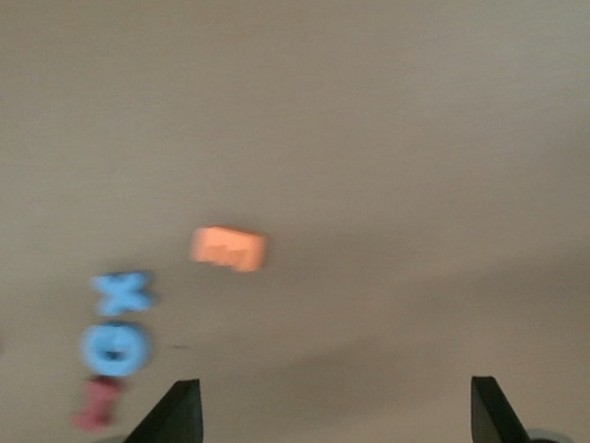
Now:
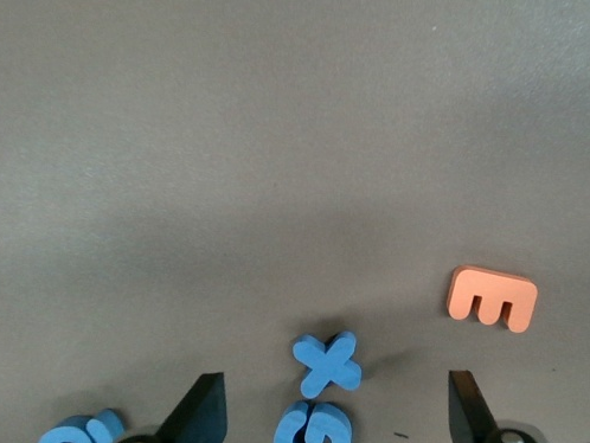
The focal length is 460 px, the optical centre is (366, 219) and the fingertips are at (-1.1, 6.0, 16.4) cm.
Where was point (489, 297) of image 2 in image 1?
[232, 246]
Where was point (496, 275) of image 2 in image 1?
[235, 231]
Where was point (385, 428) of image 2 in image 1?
[172, 340]
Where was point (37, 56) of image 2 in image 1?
out of view
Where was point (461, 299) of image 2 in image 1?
[211, 247]
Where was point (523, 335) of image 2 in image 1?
[255, 272]
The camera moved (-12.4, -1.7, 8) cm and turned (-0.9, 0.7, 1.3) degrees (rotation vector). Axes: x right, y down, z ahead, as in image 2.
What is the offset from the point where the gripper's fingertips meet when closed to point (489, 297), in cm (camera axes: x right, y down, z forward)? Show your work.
Match in image 1: (232, 246)
Lens distortion: small
Without the rotation = (232, 246) rotated by (0.9, -0.7, -1.3) degrees = (227, 242)
Disparity in x = 227 - 489 = -262 px
Pixels from centre = 227 - 366 = -139 px
Depth = (focal length · move right - pixels from centre · move ahead) / disparity = (460 · (-12.4) - (-139) · 8) / (-262) = (-5704 - (-1112)) / (-262) = -4592 / (-262) = 17.5 cm
Right of the camera = (x - centre x) · depth / focal length = (489 - 366) · 17.5 / 460 = 4.7 cm
Down from the camera = (y - centre y) · depth / focal length = (297 - 219) · 17.5 / 460 = 3.0 cm
From the fingertips = (right, down, depth) - fingertips = (4.7, 3.0, 17.5) - (-1.1, 6.0, 16.4) = (5.8, -3.0, 1.1) cm
Is that point where the fingertips would close? no
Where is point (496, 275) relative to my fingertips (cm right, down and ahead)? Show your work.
Match in image 1: (235, 231)
Lens distortion: small
Without the rotation = (235, 231) rotated by (0.9, -0.7, -1.3) degrees = (229, 227)
Disparity in x = 229 - 496 = -267 px
Pixels from centre = 229 - 366 = -137 px
Depth = (focal length · move right - pixels from centre · move ahead) / disparity = (460 · (-12.4) - (-137) · 8) / (-267) = (-5704 - (-1096)) / (-267) = -4608 / (-267) = 17.3 cm
Right of the camera = (x - centre x) · depth / focal length = (496 - 366) · 17.3 / 460 = 4.9 cm
Down from the camera = (y - centre y) · depth / focal length = (275 - 219) · 17.3 / 460 = 2.1 cm
From the fingertips = (right, down, depth) - fingertips = (4.9, 2.1, 17.3) - (-1.1, 6.0, 16.4) = (6.0, -3.9, 0.9) cm
Is that point where the fingertips would close? no
